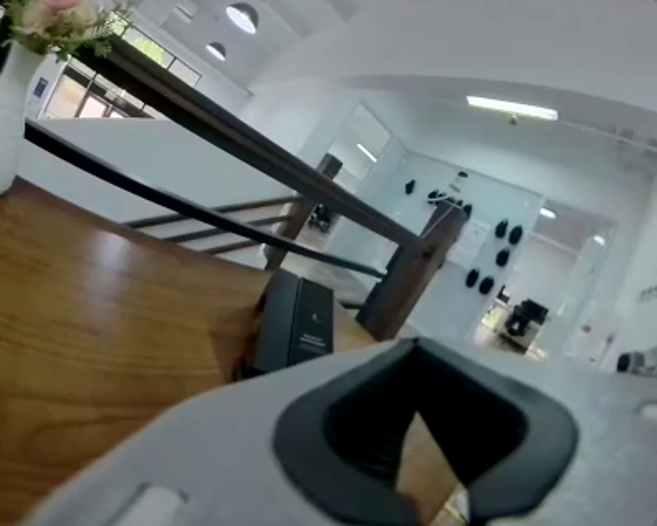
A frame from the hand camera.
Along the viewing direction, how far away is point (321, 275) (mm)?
3826 mm
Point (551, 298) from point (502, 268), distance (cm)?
113.0 cm
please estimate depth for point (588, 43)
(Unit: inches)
25.7 in
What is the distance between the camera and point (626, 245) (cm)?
160.0 cm
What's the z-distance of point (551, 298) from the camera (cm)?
279.3 cm
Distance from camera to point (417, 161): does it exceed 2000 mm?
yes
